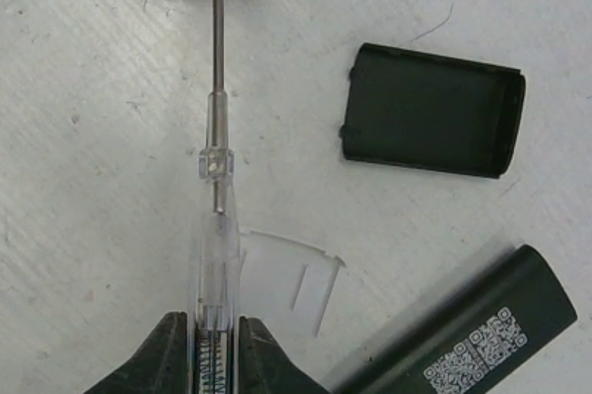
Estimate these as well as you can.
- the small black cover at pixel (423, 110) width: 0.039 m.
- physical length of the small black cover at pixel (423, 110): 0.062 m.
